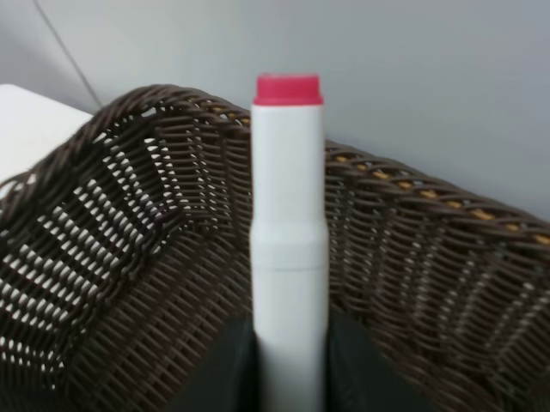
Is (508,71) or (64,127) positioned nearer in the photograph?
(508,71)

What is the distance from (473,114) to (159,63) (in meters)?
0.268

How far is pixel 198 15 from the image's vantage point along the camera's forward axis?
37.6 centimetres

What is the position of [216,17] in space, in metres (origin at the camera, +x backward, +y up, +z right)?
(-0.367, 0.136, -0.041)

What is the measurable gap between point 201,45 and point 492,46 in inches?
8.62

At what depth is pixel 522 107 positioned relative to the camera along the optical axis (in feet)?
0.914

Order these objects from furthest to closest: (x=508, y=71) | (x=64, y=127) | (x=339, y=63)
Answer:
1. (x=64, y=127)
2. (x=339, y=63)
3. (x=508, y=71)

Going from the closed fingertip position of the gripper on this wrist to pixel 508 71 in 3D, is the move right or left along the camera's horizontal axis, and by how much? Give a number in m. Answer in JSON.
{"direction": "right", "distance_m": 0.114}

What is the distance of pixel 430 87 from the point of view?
0.999 feet

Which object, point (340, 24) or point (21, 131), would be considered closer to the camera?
point (340, 24)

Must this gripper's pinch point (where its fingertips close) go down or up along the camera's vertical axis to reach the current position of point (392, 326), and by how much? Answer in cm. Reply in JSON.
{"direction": "down", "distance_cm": 4.1}

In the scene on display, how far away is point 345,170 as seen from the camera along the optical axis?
291mm

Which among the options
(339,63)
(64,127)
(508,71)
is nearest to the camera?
(508,71)

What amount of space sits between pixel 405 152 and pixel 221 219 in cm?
13.7

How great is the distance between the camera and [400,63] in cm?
30.3

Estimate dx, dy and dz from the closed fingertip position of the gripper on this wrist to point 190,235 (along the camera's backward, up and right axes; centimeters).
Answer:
(-26.7, 1.1, -6.8)

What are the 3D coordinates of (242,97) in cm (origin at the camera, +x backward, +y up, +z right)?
(-41.3, 9.0, -2.5)

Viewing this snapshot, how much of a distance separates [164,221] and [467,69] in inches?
9.04

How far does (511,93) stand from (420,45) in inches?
2.15

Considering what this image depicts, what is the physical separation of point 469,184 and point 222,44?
7.93 inches

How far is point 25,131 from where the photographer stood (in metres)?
0.540

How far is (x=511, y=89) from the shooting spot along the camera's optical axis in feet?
0.899

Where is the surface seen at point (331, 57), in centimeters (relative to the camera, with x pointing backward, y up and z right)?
(-33.1, 9.7, 3.6)

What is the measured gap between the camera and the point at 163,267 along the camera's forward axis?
0.376m

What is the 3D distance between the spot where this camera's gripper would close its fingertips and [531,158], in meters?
0.238

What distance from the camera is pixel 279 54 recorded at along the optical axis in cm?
35.5

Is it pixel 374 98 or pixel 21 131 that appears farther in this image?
pixel 21 131
